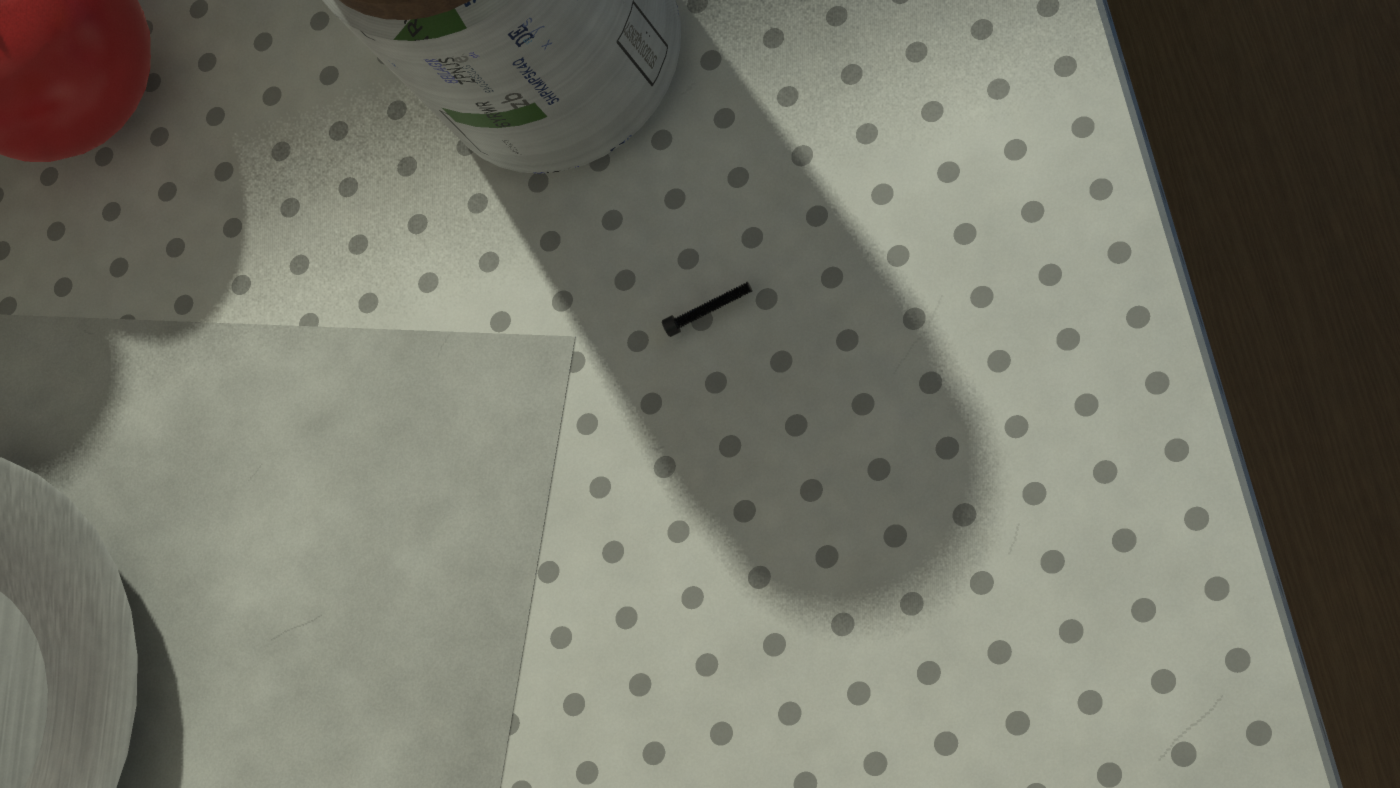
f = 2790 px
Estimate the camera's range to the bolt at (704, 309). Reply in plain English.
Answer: The depth is 89.0 centimetres.
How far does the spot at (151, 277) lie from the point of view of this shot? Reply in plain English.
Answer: Looks like 96.8 centimetres.
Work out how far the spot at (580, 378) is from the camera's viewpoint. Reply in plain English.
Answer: Around 90.2 centimetres.
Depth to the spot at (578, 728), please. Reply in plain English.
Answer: Around 86.4 centimetres.
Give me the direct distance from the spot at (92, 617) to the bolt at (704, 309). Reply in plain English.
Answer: About 22.6 centimetres apart.
